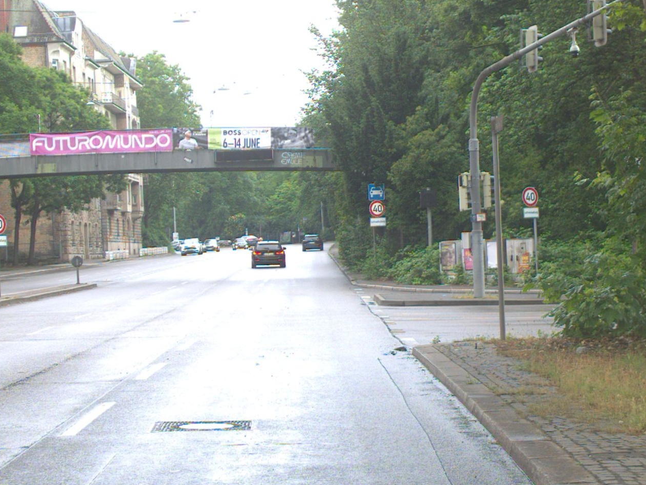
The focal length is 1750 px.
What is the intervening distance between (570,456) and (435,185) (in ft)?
168

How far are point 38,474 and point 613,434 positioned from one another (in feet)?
13.4

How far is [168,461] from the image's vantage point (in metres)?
12.5

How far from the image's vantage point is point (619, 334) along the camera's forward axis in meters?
22.5

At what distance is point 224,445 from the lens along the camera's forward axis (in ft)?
43.5

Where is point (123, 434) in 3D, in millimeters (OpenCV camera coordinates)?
(-1616, 1540, 14157)

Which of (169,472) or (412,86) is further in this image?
(412,86)

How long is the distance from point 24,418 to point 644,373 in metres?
6.29

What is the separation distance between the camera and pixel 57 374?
2120 cm

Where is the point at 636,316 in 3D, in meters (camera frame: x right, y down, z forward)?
(3.71, 0.87, 20.79)

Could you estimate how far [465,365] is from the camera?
65.3 ft

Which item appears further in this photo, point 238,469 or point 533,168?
point 533,168

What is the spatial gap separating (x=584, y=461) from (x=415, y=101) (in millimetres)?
53483

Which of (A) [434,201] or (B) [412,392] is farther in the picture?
(A) [434,201]

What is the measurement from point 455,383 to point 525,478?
758 cm

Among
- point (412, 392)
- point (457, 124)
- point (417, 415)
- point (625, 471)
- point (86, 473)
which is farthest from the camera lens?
point (457, 124)

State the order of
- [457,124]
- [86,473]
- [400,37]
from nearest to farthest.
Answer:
1. [86,473]
2. [457,124]
3. [400,37]

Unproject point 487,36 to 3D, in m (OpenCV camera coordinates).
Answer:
(6.92, -8.56, 73.79)

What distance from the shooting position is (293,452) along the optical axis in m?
12.9

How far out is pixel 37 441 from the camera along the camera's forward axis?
45.2 feet

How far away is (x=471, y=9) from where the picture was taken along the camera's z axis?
235 ft

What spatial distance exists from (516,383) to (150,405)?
3.58m

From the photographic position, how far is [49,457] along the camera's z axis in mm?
12563
